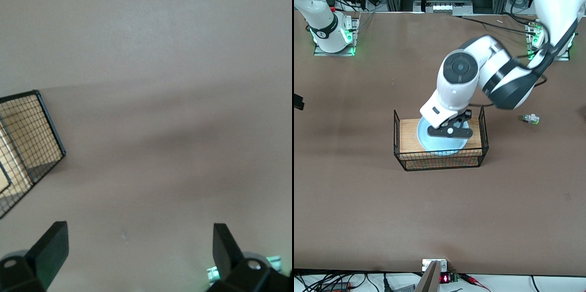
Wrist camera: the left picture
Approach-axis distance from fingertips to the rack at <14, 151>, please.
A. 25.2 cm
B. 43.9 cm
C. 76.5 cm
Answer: A.
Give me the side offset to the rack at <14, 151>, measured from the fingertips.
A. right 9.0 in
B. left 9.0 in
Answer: B.
